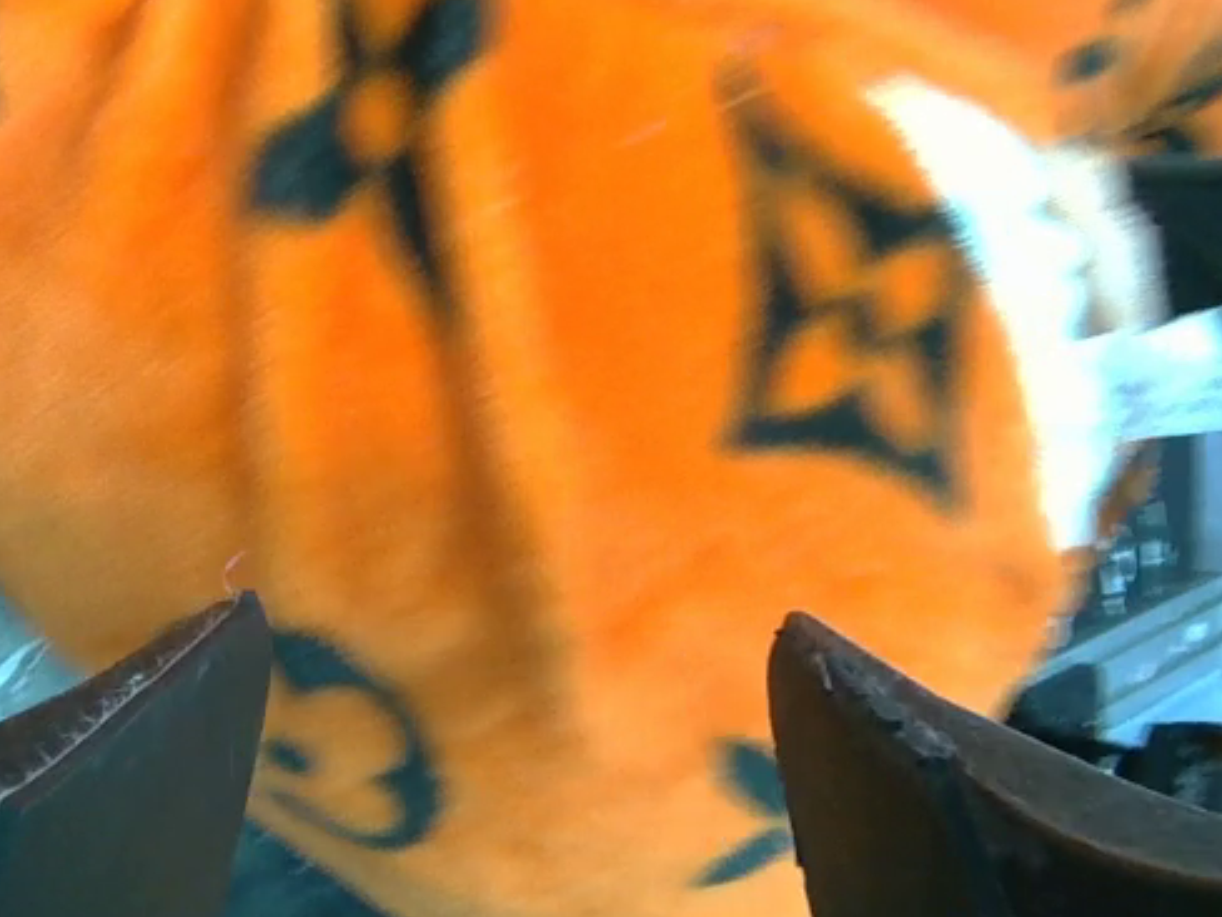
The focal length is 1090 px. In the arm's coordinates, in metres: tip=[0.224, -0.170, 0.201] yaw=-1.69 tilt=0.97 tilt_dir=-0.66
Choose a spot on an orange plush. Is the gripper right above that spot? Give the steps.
Orange plush: pixel (314, 239)
Going straight down, the gripper lands at: (427, 592)
Error right in the picture ≈ -0.017 m
Error up in the picture ≈ 0.051 m
Picture right, in the arm's axes = (cos(yaw), sin(yaw)) = (cos(-1.69), sin(-1.69)) = (-0.119, -0.993)
Picture up, in the arm's axes = (-sin(yaw), cos(yaw)) = (0.993, -0.119)
Move = error right × picture right + error up × picture up = -0.017 × (-0.119, -0.993) + 0.051 × (0.993, -0.119) = (0.053, 0.011) m
Target = tip + move = (0.224, -0.170) + (0.053, 0.011) = (0.277, -0.159) m
Distance to move = √(0.053² + 0.011²) = 0.054 m
Lined up (within 0.02 m)? 0.054 ≥ 0.02, so no
